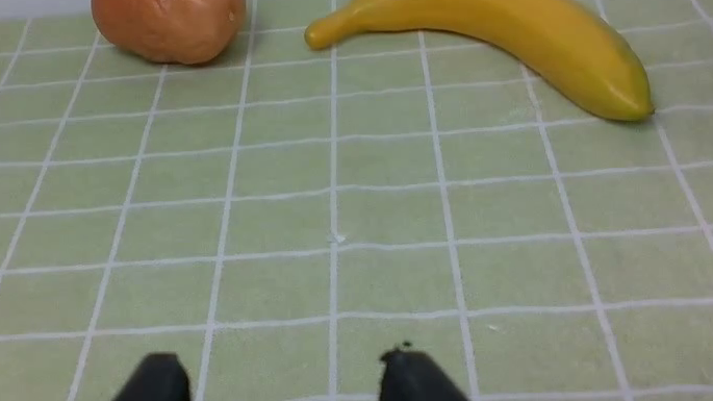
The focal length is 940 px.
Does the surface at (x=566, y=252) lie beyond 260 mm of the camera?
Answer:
Yes
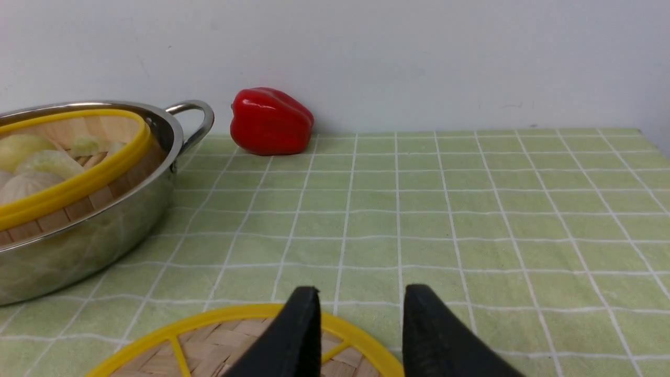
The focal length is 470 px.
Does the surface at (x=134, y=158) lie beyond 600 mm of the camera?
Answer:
No
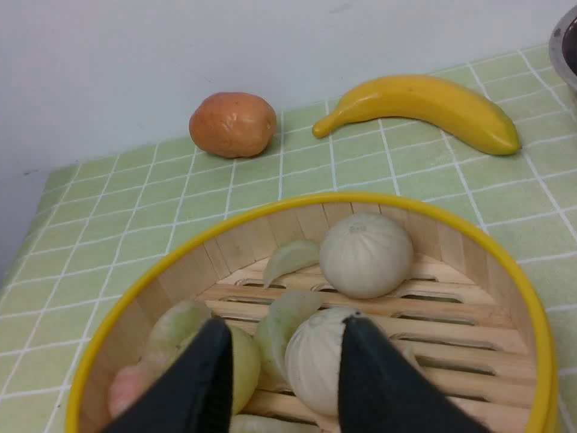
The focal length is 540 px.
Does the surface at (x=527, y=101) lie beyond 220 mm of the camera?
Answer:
Yes
